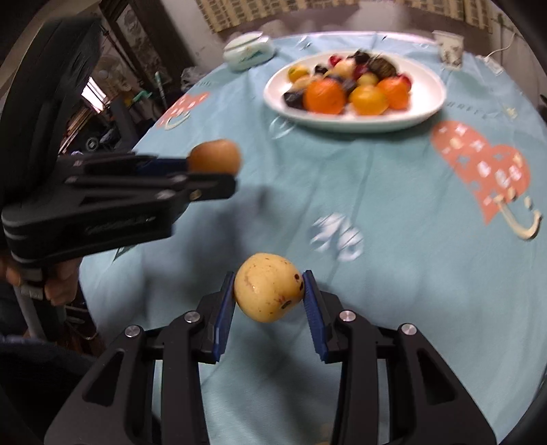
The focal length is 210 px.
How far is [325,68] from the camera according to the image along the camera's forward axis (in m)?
0.252

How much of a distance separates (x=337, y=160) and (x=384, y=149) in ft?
0.166

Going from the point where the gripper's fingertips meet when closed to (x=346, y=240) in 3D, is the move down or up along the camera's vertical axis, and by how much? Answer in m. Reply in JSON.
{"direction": "up", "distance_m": 0.024}

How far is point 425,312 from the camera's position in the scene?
0.351 feet

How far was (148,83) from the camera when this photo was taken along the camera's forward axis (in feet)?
4.319

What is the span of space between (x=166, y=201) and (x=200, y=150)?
6.9 cm

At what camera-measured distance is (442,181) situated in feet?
0.466

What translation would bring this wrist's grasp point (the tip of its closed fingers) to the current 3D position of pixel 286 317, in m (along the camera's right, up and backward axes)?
(0.010, -0.031, -0.011)

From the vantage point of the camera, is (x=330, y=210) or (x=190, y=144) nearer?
(x=330, y=210)

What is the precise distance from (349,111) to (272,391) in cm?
28.6

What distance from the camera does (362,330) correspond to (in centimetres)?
6.7

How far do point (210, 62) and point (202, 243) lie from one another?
5.376ft

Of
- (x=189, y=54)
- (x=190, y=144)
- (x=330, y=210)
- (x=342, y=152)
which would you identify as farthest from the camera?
(x=189, y=54)

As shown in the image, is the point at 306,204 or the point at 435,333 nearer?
the point at 435,333

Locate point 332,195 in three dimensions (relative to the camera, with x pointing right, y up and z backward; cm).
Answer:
(5.4, 2.5, -17.8)

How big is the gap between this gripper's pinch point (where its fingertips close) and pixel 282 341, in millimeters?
47

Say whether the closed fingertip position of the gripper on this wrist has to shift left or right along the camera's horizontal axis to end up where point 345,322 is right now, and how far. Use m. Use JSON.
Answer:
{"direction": "right", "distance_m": 0.028}

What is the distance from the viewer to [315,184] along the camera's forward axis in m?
0.190

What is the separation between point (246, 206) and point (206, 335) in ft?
0.481

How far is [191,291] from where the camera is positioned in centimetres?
17.6

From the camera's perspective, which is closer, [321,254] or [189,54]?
[321,254]

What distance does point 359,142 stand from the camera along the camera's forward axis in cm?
19.1

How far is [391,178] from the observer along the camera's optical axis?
0.536 ft

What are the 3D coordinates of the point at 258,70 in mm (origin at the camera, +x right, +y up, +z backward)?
(-28, 354, -390)

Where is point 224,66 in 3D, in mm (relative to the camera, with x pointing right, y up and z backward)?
(-142, 476, -497)

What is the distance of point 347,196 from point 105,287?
1.068 feet

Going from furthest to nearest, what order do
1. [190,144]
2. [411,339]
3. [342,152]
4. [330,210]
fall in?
[190,144] > [342,152] > [330,210] > [411,339]
